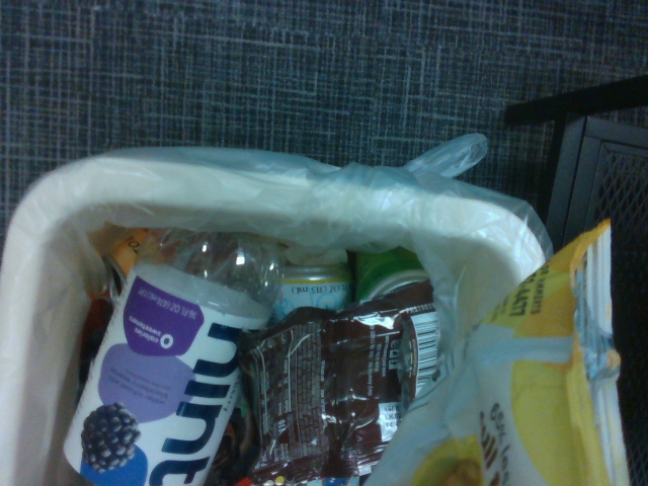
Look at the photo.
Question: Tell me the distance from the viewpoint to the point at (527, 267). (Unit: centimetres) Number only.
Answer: 27.8

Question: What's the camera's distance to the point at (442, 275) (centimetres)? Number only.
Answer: 31.3

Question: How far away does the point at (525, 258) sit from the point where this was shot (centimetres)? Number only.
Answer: 27.9

